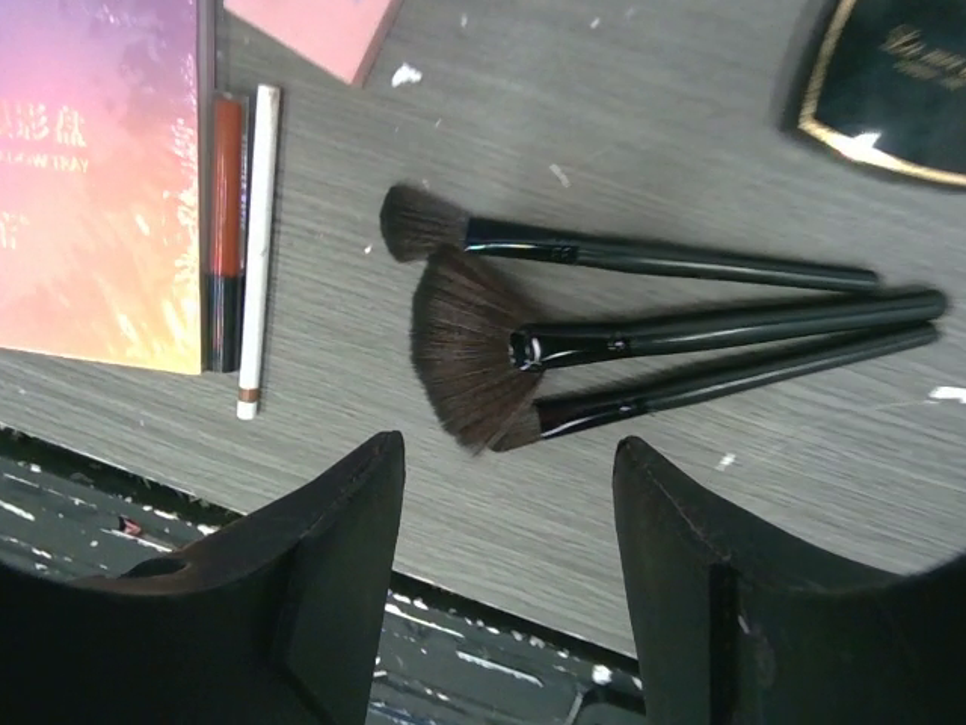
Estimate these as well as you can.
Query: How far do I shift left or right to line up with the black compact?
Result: right 5.1 inches
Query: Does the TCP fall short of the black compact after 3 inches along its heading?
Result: yes
